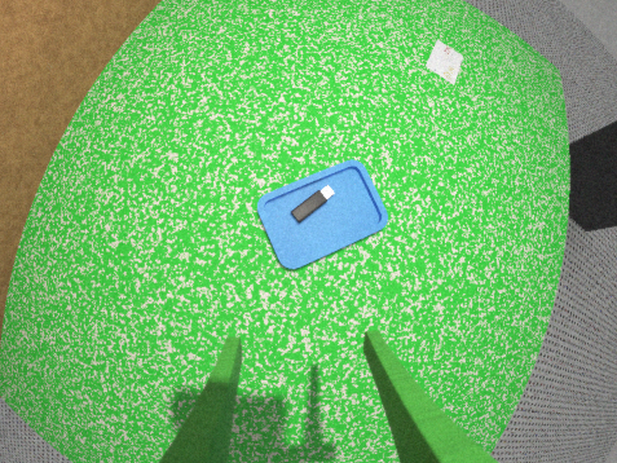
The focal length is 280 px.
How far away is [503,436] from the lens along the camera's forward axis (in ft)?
3.92

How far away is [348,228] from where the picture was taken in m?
0.32

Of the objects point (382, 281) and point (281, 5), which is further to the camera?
point (281, 5)

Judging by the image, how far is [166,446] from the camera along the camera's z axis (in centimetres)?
26.6

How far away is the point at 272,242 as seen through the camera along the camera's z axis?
0.988 feet

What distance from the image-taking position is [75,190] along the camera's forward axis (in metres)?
0.30

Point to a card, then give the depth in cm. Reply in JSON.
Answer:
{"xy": [445, 62], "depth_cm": 37.2}

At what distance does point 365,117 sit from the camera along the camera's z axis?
0.34 metres

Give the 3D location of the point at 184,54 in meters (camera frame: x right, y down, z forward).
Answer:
(-0.180, -0.262, 0.336)

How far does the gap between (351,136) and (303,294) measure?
0.650 feet

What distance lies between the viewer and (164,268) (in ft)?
0.98

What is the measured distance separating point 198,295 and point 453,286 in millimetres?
309

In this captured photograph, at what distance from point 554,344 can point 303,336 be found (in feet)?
6.68

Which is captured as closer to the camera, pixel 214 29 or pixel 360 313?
pixel 360 313

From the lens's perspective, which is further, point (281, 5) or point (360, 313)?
point (281, 5)

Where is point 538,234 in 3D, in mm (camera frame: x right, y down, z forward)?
(366, 5, 350)

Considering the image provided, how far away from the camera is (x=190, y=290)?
0.978 feet

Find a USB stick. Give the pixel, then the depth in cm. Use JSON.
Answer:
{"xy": [312, 203], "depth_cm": 30.9}

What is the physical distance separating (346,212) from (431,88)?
0.24 metres
